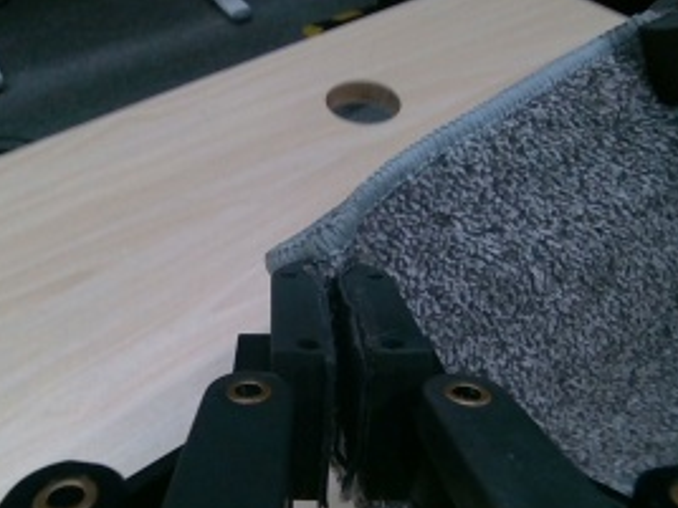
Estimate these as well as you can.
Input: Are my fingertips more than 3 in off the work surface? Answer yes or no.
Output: Yes.
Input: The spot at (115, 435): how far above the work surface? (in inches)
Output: 0.0
